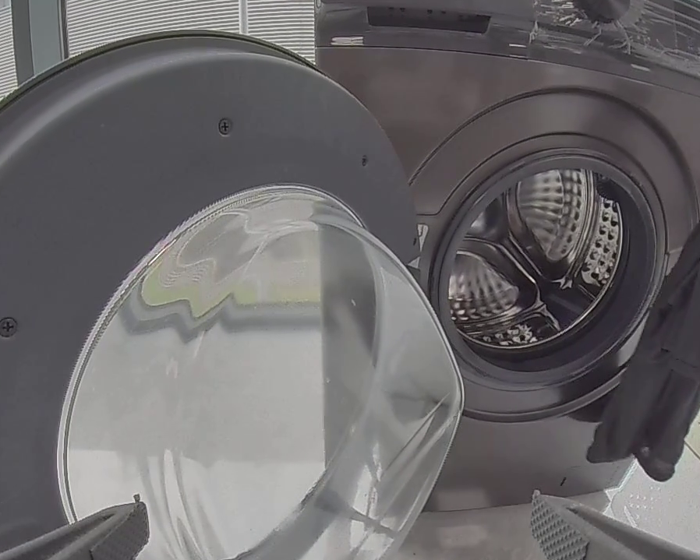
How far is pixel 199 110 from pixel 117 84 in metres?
0.04

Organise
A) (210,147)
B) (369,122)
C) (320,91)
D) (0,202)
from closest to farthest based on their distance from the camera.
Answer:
(0,202), (210,147), (320,91), (369,122)

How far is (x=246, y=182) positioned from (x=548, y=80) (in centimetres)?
35.5

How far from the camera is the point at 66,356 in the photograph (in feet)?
0.47

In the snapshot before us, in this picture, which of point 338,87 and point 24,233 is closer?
point 24,233

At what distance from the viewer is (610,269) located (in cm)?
57.0

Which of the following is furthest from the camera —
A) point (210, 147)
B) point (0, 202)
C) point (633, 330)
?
point (633, 330)

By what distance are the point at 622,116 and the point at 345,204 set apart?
36.4 centimetres

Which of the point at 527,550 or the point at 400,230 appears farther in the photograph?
the point at 527,550

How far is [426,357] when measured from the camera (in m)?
0.32

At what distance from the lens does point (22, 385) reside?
127mm

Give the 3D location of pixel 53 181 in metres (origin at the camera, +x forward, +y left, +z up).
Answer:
(0.124, 0.108, 0.038)

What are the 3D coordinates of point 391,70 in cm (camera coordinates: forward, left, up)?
(37.7, -4.2, 20.8)

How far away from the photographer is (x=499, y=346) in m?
0.60

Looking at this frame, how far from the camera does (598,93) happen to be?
39.0cm

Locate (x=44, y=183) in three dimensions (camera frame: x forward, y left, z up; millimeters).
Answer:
(121, 110, 36)

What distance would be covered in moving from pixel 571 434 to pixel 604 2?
0.60m

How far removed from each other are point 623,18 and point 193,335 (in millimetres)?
512

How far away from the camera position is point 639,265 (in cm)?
49.3

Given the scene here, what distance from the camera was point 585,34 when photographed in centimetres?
35.4

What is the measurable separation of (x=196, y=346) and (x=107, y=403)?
5.1 cm

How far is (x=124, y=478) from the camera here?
16.9 cm

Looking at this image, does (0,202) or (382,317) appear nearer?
(0,202)
